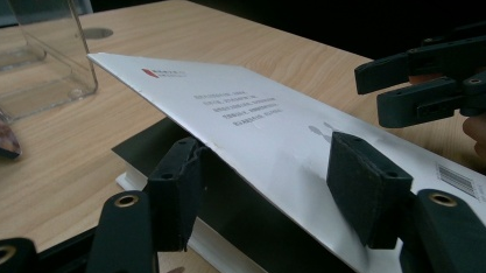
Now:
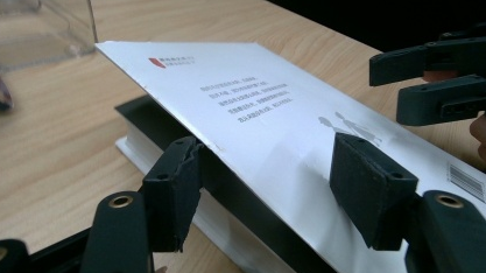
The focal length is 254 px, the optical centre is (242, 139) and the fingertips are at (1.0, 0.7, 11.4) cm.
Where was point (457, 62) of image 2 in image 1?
[439, 65]
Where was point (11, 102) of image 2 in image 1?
[19, 149]
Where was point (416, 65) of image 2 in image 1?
[400, 72]
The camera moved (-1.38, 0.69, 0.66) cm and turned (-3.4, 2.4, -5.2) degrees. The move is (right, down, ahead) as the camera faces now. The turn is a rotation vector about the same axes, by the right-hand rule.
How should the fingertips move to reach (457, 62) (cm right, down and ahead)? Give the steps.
In image 1: (439, 65)
Lens distortion: small
Corrected for the turn = (439, 65) rotated by (3.4, -2.4, 5.2) degrees = (432, 69)
Disparity in x = 432 - 457 = -25 px
Pixels from centre = 432 - 242 = 190 px
Depth = (focal length * move right - pixels from centre * move ahead) / disparity = (254 * (-1.38) - 190 * 0.66) / (-25) = (-350.52 - 125.4) / (-25) = -475.92 / (-25) = 19.0 cm
Right of the camera: about 16.3 cm
Down from the camera: about -5.8 cm
From the fingertips = (right, down, depth) - fingertips = (16.3, -5.8, 19.0) - (1.0, 0.7, 11.4) = (15.3, -6.5, 7.6) cm
Would closing now pinch that exact spot? no
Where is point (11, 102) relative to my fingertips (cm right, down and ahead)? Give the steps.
In image 1: (19, 149)
Lens distortion: small
Corrected for the turn = (19, 149) rotated by (3.4, -2.4, 5.2) degrees = (0, 112)
Disparity in x = 0 - 11 = -11 px
Pixels from centre = 0 - 242 = -242 px
Depth = (focal length * move right - pixels from centre * move ahead) / disparity = (254 * (-1.38) - (-242) * 0.66) / (-11) = (-350.52 - (-159.72)) / (-11) = -190.8 / (-11) = 17.3 cm
Right of the camera: about -15.9 cm
Down from the camera: about -2.6 cm
From the fingertips = (right, down, depth) - fingertips = (-15.9, -2.6, 17.3) - (1.0, 0.7, 11.4) = (-16.9, -3.3, 5.9) cm
Would closing now pinch that exact spot? no
